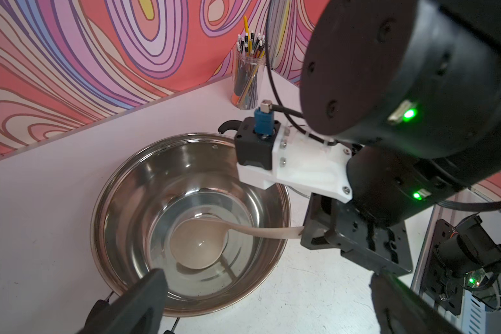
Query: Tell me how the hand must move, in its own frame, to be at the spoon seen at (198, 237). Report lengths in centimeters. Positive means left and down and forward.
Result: 12.8, 20.3, 22.7
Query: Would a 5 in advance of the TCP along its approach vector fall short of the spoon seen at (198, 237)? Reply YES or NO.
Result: YES
